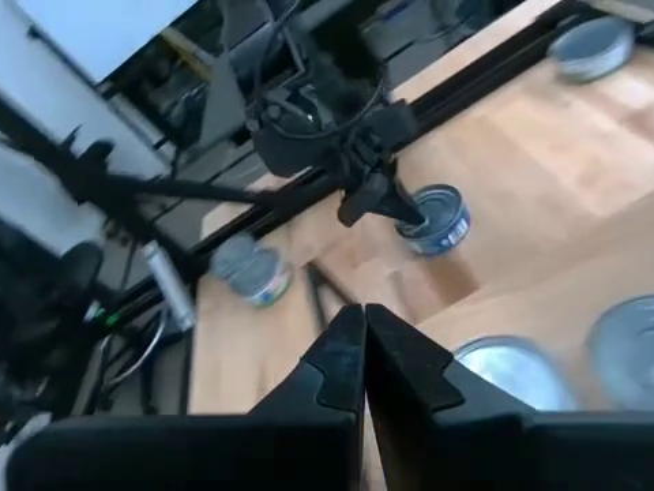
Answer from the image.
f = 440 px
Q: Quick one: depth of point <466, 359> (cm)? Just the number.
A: 30.2
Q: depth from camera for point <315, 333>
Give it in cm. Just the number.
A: 54.8
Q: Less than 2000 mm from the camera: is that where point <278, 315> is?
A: Yes.
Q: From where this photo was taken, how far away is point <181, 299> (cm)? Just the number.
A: 70.9
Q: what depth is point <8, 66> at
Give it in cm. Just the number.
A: 265.0
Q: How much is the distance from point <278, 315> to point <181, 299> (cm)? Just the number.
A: 19.7
